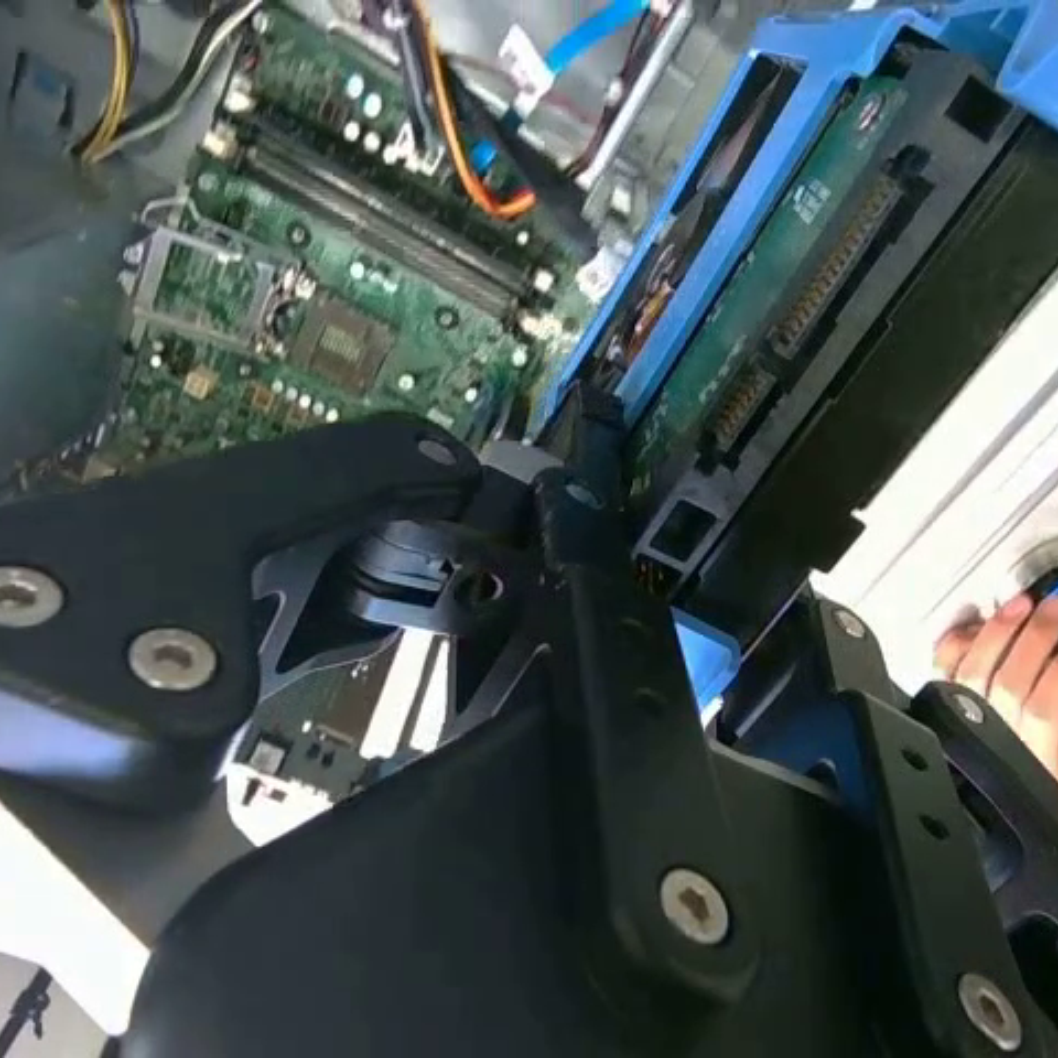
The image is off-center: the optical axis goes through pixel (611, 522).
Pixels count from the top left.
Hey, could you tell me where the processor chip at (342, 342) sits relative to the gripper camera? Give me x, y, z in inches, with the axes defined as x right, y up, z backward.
(-5.1, 3.4, -16.6)
